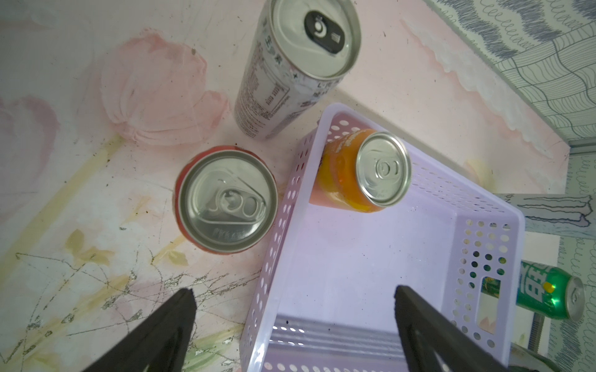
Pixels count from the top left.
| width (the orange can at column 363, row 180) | 7.4 centimetres |
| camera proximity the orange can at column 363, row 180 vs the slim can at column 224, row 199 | the slim can |
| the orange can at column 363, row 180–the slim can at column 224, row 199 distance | 9.7 centimetres |
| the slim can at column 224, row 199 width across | 5.8 centimetres |
